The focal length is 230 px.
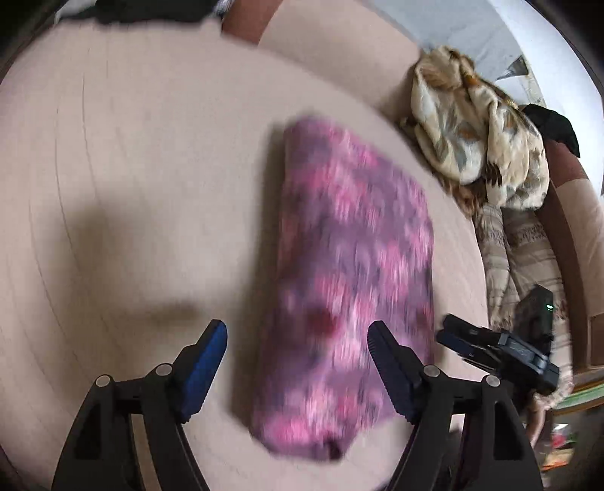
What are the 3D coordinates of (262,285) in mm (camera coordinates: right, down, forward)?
(-27, 22, 179)

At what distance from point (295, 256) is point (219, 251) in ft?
0.20

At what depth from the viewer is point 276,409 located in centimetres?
11.9

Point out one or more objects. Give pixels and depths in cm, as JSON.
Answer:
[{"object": "beige sofa cushion", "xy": [132, 170], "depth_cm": 14.7}, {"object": "pink-and-purple patterned garment", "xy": [350, 272], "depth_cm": 16.0}]

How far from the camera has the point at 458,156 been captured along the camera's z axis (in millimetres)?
378

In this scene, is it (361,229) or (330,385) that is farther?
(361,229)

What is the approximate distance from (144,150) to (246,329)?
17.7cm

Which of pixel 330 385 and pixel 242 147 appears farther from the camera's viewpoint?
pixel 242 147

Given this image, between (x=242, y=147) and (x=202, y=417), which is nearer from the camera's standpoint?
(x=202, y=417)

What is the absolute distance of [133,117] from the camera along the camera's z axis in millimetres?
155

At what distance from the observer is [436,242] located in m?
0.35

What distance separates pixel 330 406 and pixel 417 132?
21.27 inches

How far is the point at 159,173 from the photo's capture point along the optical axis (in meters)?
0.16

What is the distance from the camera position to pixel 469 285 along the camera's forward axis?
394 mm

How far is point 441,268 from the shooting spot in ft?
1.11

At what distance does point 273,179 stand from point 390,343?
18.1 centimetres

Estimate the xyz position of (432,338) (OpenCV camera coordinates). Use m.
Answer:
(0.163, 0.098, 0.234)

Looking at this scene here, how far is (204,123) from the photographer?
0.20 metres
